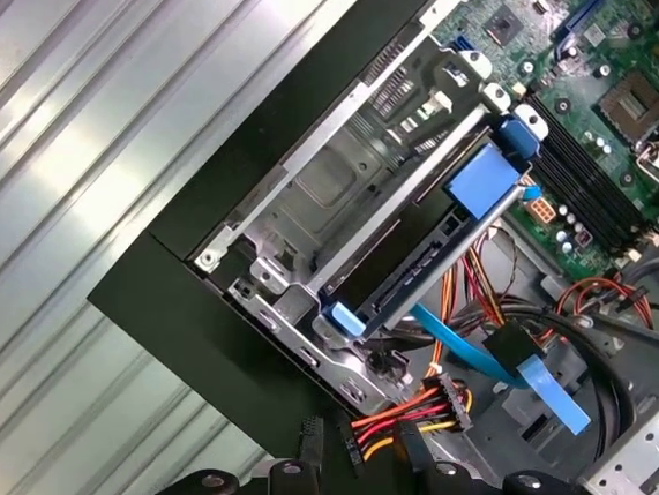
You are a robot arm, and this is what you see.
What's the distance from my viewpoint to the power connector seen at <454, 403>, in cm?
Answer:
Roughly 18.6 centimeters
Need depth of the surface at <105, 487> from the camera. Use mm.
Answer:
Roughly 361 millimeters
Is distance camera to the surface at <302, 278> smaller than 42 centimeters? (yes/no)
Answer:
Yes
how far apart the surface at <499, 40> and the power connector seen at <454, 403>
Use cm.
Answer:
Roughly 26.6 centimeters
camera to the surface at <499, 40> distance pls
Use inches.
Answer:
Roughly 13.0 inches
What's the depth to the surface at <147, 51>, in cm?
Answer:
Roughly 33.5 centimeters
